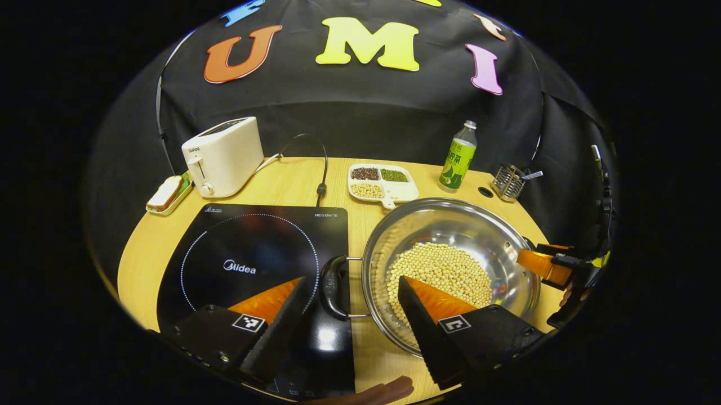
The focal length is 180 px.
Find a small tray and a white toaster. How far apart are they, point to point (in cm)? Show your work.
Small tray: at (399, 190), depth ≈ 36.8 cm
White toaster: at (223, 151), depth ≈ 26.2 cm
Offset across the image ≈ 35.6 cm
Depth offset = 36.8 - 26.2 = 10.6 cm
Distance = √(offset across the image² + depth offset²) = √(35.6² + 10.6²) = 37.1 cm
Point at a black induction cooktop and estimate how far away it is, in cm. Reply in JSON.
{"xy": [251, 246], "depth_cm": 19.2}
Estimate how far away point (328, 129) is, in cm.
52.4
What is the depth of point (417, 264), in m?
0.216
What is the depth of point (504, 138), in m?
0.507
